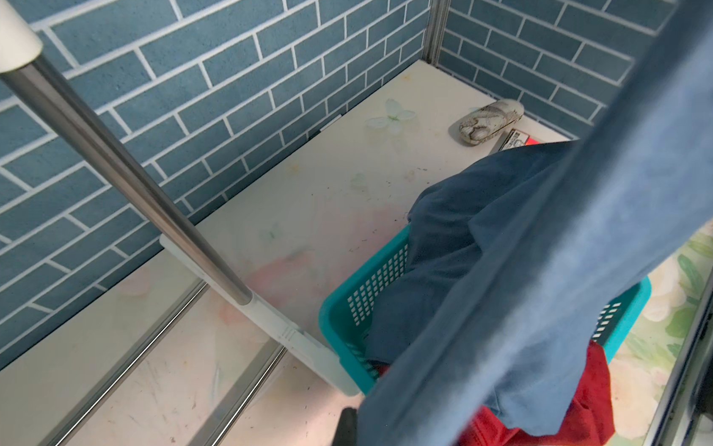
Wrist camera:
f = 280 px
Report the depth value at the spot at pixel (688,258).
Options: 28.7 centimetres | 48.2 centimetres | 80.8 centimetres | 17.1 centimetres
48.2 centimetres
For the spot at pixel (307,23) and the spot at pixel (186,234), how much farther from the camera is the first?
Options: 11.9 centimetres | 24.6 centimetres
24.6 centimetres
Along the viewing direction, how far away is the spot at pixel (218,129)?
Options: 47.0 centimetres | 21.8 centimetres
47.0 centimetres
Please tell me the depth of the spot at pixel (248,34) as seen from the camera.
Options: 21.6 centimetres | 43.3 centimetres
43.3 centimetres
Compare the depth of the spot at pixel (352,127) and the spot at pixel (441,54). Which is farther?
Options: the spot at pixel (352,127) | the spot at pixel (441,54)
the spot at pixel (441,54)
